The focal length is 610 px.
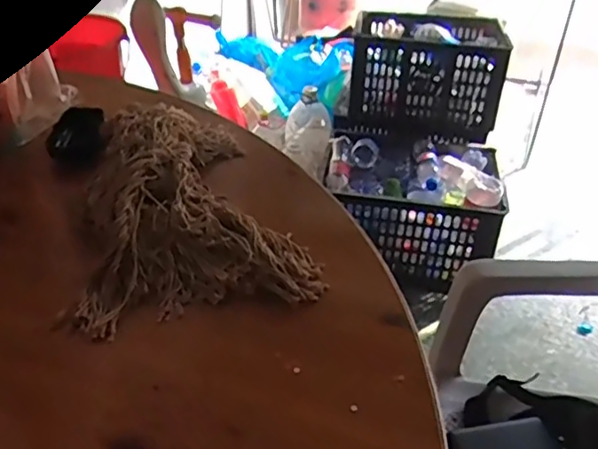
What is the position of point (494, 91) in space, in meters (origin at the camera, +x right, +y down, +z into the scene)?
(0.528, -0.358, 1.636)

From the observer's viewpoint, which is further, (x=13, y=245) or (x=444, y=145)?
(x=444, y=145)

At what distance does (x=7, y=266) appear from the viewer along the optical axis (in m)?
0.607

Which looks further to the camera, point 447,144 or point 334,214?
point 447,144

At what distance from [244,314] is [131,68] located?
3.650 ft

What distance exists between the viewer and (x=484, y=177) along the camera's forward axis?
151.9 centimetres

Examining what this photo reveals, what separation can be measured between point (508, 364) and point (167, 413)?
1.246 m

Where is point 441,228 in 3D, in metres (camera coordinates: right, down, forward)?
(0.368, 0.010, 1.564)

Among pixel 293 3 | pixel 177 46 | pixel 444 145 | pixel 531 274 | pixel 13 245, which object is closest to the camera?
pixel 13 245

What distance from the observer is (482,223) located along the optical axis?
60.79 inches

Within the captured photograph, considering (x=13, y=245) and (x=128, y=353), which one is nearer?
(x=128, y=353)

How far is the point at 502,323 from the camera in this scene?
1.546 metres

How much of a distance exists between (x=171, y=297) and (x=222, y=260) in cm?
5.9

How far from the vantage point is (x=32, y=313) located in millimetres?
543

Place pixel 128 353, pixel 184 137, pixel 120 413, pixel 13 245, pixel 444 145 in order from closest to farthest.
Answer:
pixel 120 413 → pixel 128 353 → pixel 13 245 → pixel 184 137 → pixel 444 145

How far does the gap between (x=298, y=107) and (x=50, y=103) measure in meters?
1.190

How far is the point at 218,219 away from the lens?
0.615m

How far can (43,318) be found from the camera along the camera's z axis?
1.748ft

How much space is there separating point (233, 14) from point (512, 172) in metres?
1.343

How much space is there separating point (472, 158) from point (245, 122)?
32.17 inches

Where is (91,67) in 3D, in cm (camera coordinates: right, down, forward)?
(-50.2, -38.0, 147.0)

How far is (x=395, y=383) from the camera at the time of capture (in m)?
0.486

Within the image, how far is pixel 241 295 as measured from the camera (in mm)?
554
